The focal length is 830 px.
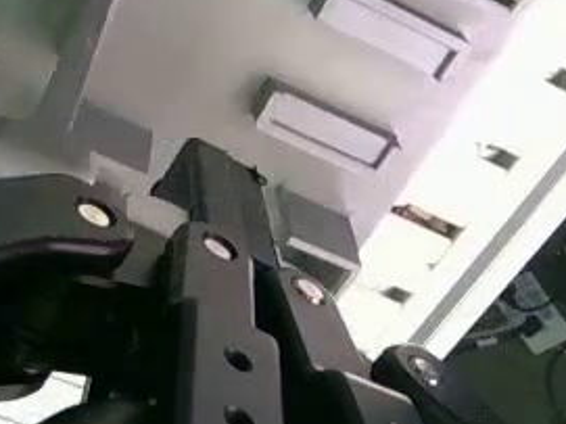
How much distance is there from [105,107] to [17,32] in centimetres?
4.5

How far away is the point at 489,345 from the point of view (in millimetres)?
1496

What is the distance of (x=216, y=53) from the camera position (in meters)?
0.323

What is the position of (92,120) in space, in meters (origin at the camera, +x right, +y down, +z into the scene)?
(-0.074, -0.036, 0.318)

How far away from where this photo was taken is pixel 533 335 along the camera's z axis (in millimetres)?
1474

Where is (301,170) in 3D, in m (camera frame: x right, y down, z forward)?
(0.007, -0.017, 0.353)

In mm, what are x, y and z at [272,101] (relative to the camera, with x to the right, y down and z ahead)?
(-5, -43, 324)

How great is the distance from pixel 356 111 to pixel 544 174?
92mm

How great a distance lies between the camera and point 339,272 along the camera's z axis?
1.118ft

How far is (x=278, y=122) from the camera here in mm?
330

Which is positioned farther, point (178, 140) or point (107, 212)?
point (178, 140)

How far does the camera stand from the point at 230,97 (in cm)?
33.3

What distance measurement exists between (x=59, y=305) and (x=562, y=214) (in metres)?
0.313

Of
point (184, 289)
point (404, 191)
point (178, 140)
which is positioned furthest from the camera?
point (404, 191)

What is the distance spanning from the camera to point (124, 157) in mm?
306

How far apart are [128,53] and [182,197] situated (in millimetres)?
183

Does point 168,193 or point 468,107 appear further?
point 468,107

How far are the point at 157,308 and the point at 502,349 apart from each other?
1.461 metres

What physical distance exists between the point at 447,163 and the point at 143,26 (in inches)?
5.62

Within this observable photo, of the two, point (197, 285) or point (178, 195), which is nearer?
point (197, 285)

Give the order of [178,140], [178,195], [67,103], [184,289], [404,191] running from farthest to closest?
[404,191] > [178,140] > [67,103] > [178,195] > [184,289]

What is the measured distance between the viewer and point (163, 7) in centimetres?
31.2

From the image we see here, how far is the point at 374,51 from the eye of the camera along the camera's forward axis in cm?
33.0
